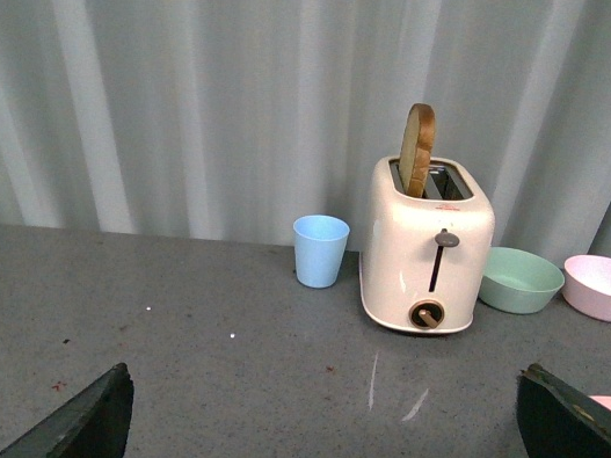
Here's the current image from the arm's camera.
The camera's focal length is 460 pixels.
Quick one: is the cream toaster at pixel (x=427, y=247) under 0.06 m wide? (yes/no)
Answer: No
Estimate depth: the cream toaster at pixel (x=427, y=247). (in meters) Use a full sentence.
Answer: From the lens, the cream toaster at pixel (x=427, y=247) is about 0.490 m away.
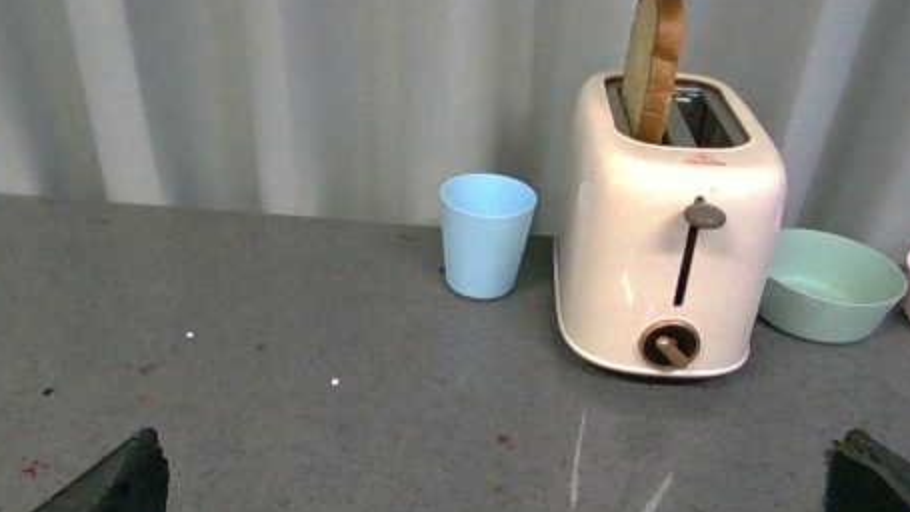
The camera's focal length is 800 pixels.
Estimate depth: the cream toaster at pixel (x=673, y=221). (in meters) Use a full sentence.
Answer: From the lens, the cream toaster at pixel (x=673, y=221) is about 0.488 m away.
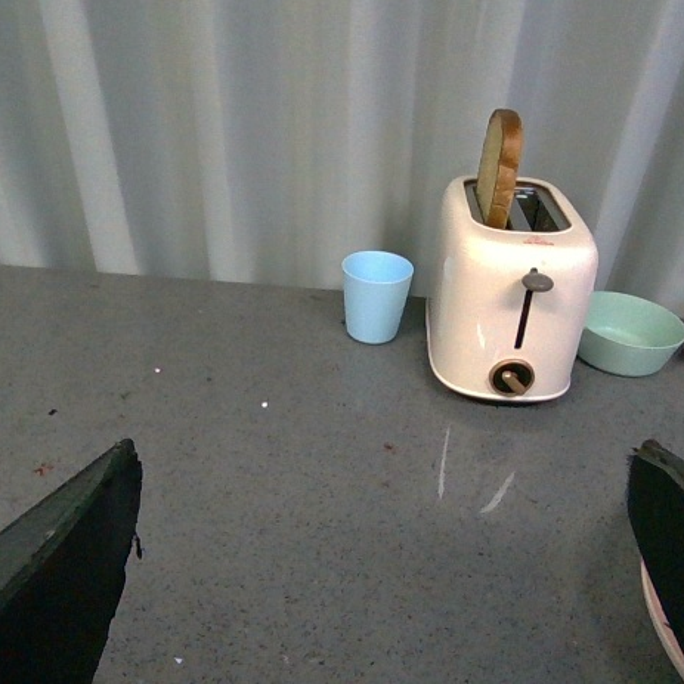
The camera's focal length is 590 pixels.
Estimate depth: the cream toaster at pixel (x=508, y=303). (in meters) Use a full sentence.
Answer: From the lens, the cream toaster at pixel (x=508, y=303) is about 0.496 m away.
